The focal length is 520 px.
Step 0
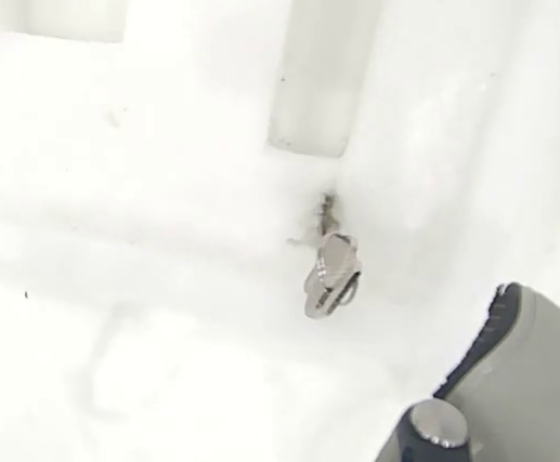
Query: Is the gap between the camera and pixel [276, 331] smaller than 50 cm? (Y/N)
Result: Y
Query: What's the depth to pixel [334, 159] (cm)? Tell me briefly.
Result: Depth: 16.1 cm.
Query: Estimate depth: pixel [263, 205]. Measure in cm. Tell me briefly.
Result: 16.7 cm.
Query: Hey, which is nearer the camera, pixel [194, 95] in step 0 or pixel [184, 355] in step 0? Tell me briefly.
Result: Going with pixel [194, 95] in step 0.
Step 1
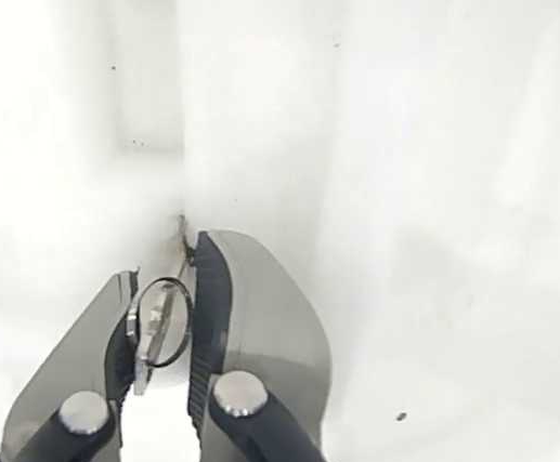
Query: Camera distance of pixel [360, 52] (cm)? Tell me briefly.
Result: Maybe 13.7 cm.
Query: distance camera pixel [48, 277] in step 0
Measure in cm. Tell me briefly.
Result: Approximately 21.6 cm.
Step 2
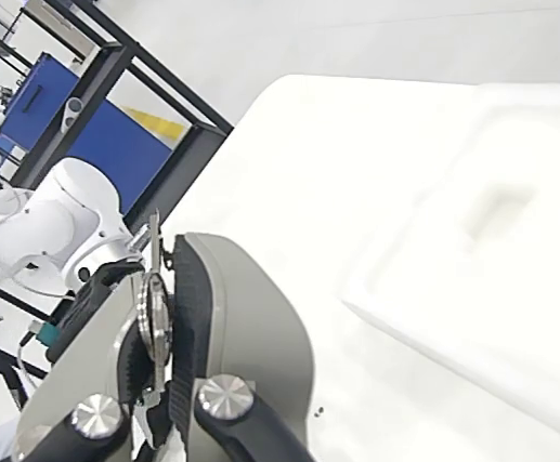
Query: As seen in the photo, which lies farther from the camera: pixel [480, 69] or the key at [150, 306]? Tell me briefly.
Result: Pixel [480, 69] is further.
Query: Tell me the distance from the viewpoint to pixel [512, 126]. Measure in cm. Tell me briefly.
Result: Roughly 41.0 cm.
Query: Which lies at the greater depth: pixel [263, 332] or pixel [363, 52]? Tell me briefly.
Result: Pixel [363, 52] is deeper.
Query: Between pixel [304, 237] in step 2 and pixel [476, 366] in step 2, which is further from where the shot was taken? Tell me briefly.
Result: Pixel [304, 237] in step 2 is further away.
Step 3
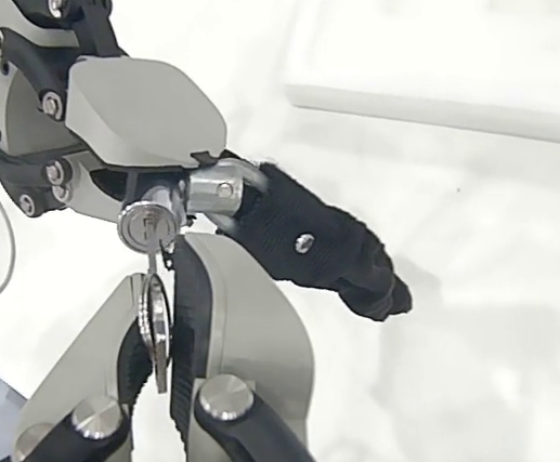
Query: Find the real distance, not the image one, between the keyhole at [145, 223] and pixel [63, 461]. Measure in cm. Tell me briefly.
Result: Around 8.7 cm, point to point.
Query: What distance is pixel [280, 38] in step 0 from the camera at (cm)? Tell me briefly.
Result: Depth: 15.5 cm.
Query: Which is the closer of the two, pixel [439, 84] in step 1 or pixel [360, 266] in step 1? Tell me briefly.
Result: Looks like pixel [439, 84] in step 1.
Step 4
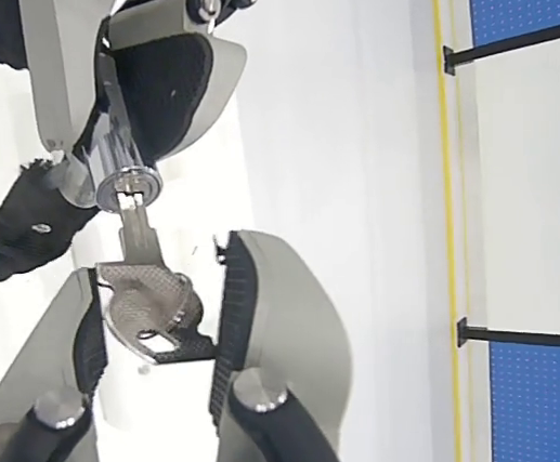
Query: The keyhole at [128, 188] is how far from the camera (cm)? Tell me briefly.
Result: The depth is 13.8 cm.
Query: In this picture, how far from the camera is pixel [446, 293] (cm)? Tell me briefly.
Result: Estimated at 293.8 cm.
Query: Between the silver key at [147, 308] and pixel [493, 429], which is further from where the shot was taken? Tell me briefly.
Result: Pixel [493, 429] is more distant.
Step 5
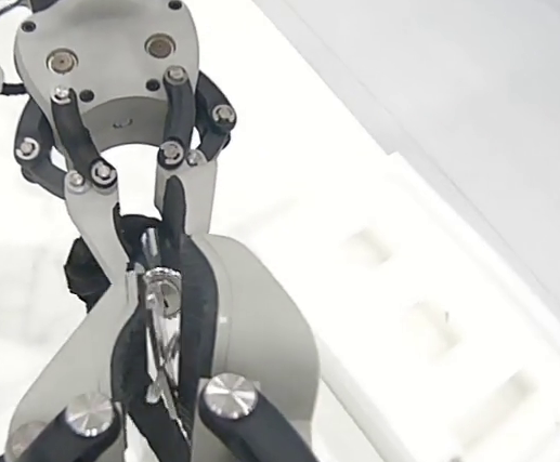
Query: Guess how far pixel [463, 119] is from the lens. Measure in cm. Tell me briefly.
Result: Close to 162.8 cm.
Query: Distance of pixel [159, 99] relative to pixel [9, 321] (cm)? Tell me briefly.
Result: Looks like 32.0 cm.
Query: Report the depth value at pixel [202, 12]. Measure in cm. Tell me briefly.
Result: Approximately 67.2 cm.
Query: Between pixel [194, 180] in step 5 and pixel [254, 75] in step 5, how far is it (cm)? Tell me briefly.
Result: Approximately 47.5 cm.
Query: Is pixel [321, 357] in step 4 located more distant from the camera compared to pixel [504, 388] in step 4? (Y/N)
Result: N
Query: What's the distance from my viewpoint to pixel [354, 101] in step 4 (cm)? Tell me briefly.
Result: I'd say 217.8 cm.
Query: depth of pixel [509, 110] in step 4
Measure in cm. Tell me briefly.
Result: Depth: 316.8 cm.
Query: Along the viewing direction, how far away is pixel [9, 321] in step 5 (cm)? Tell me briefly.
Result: It's 42.0 cm away.
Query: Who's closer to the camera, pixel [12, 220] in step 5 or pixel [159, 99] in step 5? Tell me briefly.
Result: Pixel [159, 99] in step 5 is nearer the lens.
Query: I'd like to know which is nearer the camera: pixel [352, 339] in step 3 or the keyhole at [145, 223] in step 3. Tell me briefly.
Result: The keyhole at [145, 223] in step 3 is closest.
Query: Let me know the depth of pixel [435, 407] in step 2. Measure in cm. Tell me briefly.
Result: The camera is 36.3 cm from pixel [435, 407] in step 2.
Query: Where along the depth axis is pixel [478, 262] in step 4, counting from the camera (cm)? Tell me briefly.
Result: Roughly 331.8 cm from the viewpoint.
